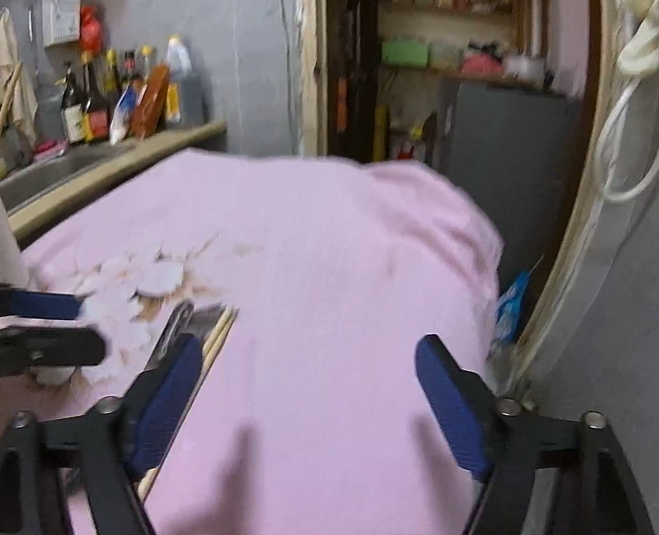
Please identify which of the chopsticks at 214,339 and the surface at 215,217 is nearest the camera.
The chopsticks at 214,339.

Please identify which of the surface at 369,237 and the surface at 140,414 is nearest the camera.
The surface at 140,414.

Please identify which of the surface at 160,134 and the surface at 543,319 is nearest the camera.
The surface at 160,134.

